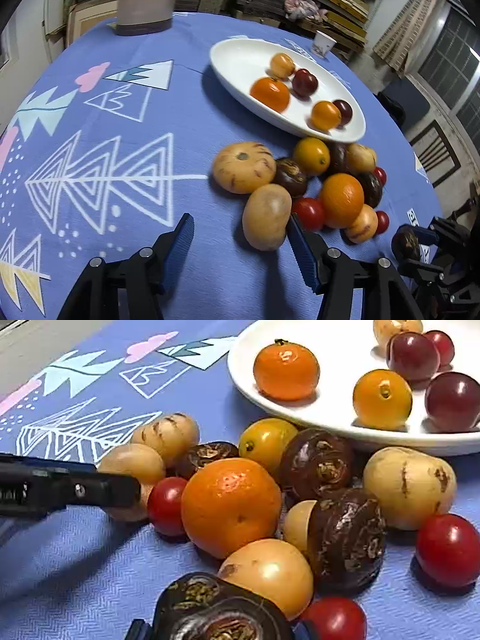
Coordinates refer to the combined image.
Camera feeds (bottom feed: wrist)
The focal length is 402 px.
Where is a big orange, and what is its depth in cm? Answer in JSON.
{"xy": [231, 507], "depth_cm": 17.4}
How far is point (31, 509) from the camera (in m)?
0.153
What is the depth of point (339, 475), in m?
0.193
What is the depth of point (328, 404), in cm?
26.3
